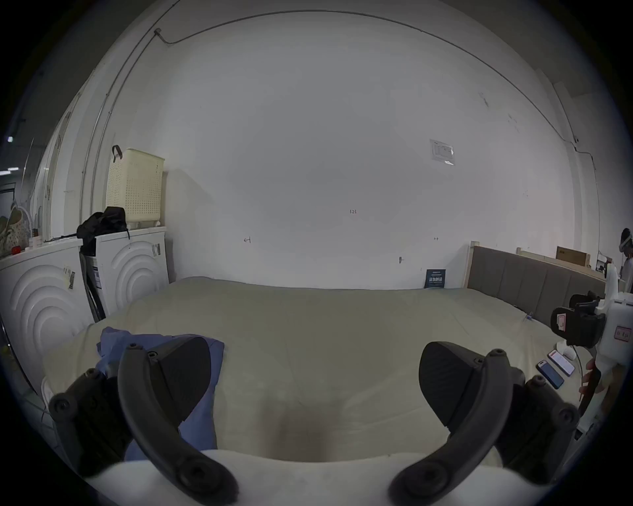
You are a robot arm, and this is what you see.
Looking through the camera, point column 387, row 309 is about 0.821 meters away.
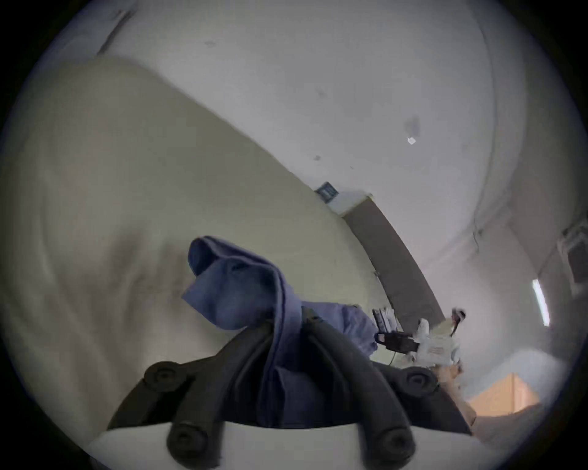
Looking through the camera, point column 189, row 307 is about 0.186 meters away.
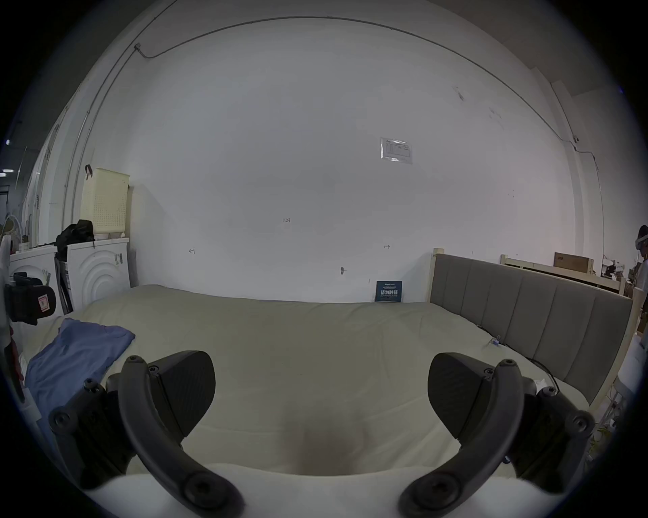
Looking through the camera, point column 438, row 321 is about 0.760 meters away.
